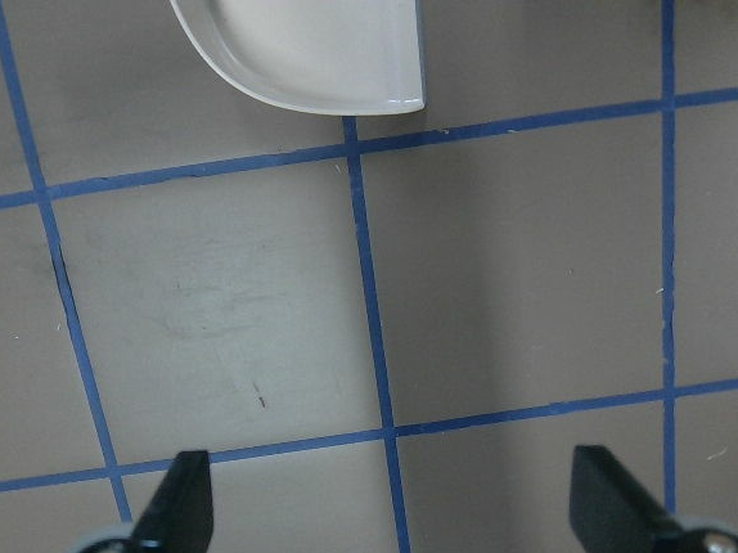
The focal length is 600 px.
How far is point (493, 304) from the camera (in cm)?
48.9
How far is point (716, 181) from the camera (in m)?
0.47
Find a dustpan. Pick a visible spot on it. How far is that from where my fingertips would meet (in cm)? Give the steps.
Where the fingertips would meet: at (390, 453), depth ≈ 15.9 cm
Dustpan: at (315, 57), depth ≈ 43.8 cm
Forward = object depth - fingertip depth = 43.8 - 15.9 = 27.9 cm
Right of the fingertips ≈ -3.4 cm
Down from the fingertips ≈ -22.1 cm
Distance = √(forward² + right² + down²) = √(27.9² + (-3.4)² + (-22.1)²) = 35.8 cm
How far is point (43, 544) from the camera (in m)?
0.54
